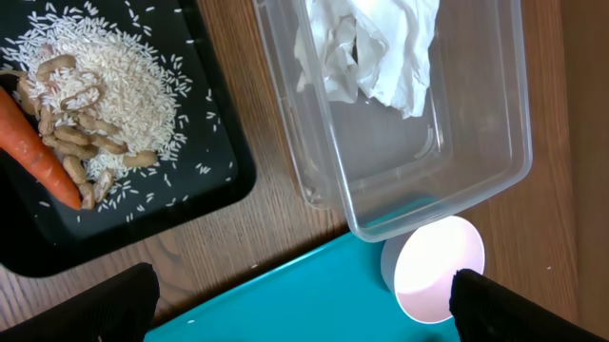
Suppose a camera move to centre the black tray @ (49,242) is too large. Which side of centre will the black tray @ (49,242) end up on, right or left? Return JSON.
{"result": "right"}
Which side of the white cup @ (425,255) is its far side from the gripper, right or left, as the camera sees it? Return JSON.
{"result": "right"}
